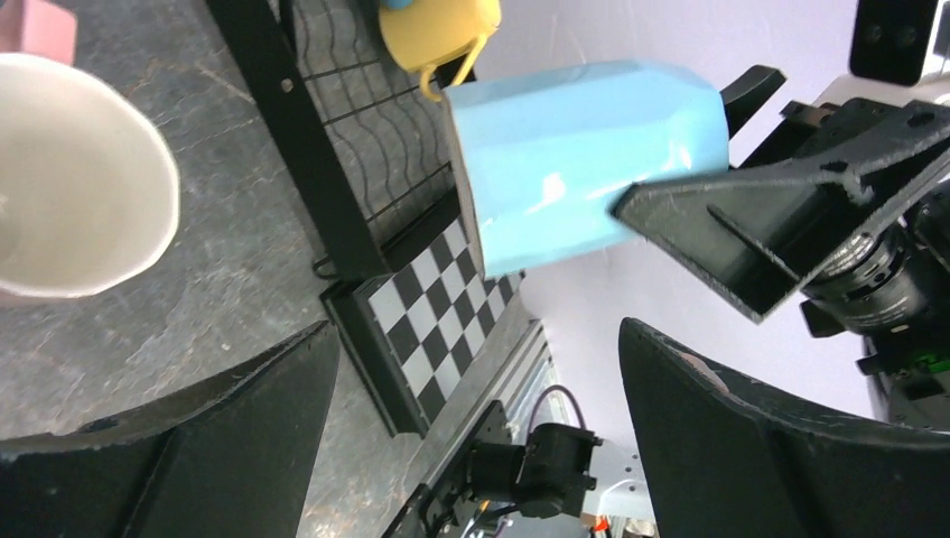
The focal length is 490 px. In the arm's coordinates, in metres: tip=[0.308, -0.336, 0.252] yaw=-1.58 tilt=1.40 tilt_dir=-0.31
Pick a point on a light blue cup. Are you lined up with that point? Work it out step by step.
Light blue cup: pixel (568, 133)
Spot straight below the gripper: (100, 381)
Offset right in the image ≈ 0.020 m
Offset up in the image ≈ 0.074 m
Image right, in the arm's axes = (cos(yaw), sin(yaw)) = (cos(-1.58), sin(-1.58)) = (-0.009, -1.000)
Image up, in the arm's axes = (-sin(yaw), cos(yaw)) = (1.000, -0.009)
Move = offset right * image right + offset up * image up = 0.020 * (-0.009, -1.000) + 0.074 * (1.000, -0.009) = (0.074, -0.021) m
Goal = tip + move = (0.308, -0.336) + (0.074, -0.021) = (0.382, -0.357) m
Length of the move = sqrt(0.074^2 + (-0.021)^2) = 0.077 m
Lined up (within 0.02 m)? 0.077 >= 0.02, so no
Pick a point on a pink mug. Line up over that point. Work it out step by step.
Pink mug: pixel (37, 25)
Spot straight below the gripper: (100, 381)
Offset right in the image ≈ -0.090 m
Offset up in the image ≈ 0.112 m
Image right, in the arm's axes = (cos(yaw), sin(yaw)) = (cos(-1.58), sin(-1.58)) = (-0.009, -1.000)
Image up, in the arm's axes = (-sin(yaw), cos(yaw)) = (1.000, -0.009)
Move = offset right * image right + offset up * image up = -0.090 * (-0.009, -1.000) + 0.112 * (1.000, -0.009) = (0.113, 0.089) m
Goal = tip + move = (0.308, -0.336) + (0.113, 0.089) = (0.421, -0.247) m
Length of the move = sqrt(0.113^2 + 0.089^2) = 0.144 m
Lined up to begin with (within 0.02 m)? 0.144 >= 0.02, so no
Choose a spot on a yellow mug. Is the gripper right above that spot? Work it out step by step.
Yellow mug: pixel (437, 30)
Spot straight below the gripper: (100, 381)
Offset right in the image ≈ 0.165 m
Offset up in the image ≈ 0.346 m
Image right, in the arm's axes = (cos(yaw), sin(yaw)) = (cos(-1.58), sin(-1.58)) = (-0.009, -1.000)
Image up, in the arm's axes = (-sin(yaw), cos(yaw)) = (1.000, -0.009)
Move = offset right * image right + offset up * image up = 0.165 * (-0.009, -1.000) + 0.346 * (1.000, -0.009) = (0.345, -0.168) m
Goal = tip + move = (0.308, -0.336) + (0.345, -0.168) = (0.653, -0.504) m
Length of the move = sqrt(0.345^2 + (-0.168)^2) = 0.384 m
Lined up (within 0.02 m)? 0.384 >= 0.02, so no
